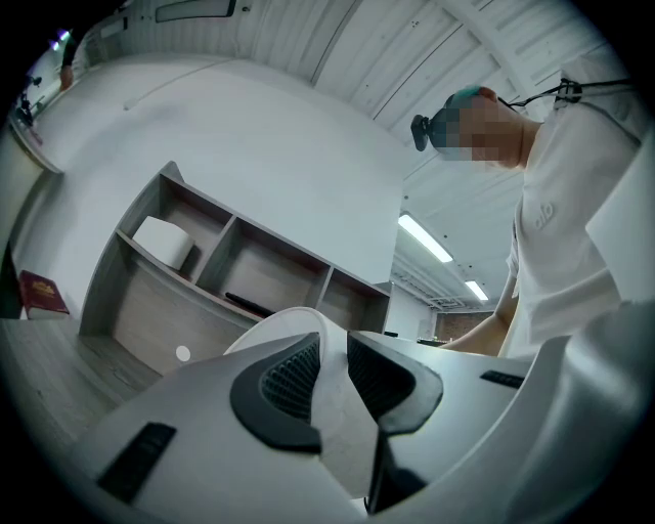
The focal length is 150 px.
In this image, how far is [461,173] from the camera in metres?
1.349

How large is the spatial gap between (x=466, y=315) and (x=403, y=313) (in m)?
2.180

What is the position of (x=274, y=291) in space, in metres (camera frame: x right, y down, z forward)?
(-0.185, 0.110, 0.505)

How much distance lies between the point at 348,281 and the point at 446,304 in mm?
5875

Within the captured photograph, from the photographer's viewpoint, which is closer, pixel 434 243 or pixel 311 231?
pixel 311 231

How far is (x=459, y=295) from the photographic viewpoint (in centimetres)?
389.5

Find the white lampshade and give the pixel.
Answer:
(343,439)

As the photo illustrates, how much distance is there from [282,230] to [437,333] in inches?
251.38

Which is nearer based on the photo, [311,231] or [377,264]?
[311,231]

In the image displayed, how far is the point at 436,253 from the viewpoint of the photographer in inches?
82.46

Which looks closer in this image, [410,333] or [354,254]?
[354,254]

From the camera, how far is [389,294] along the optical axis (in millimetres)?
544

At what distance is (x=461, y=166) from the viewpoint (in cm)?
128.3

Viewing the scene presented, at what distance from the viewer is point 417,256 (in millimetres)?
3175

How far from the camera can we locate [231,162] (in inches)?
21.28

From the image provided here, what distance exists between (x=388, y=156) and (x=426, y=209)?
135.8 centimetres

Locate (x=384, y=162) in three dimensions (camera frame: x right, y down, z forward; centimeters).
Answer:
(42.1, -73.9, 102.7)

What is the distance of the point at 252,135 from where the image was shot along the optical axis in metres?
0.611
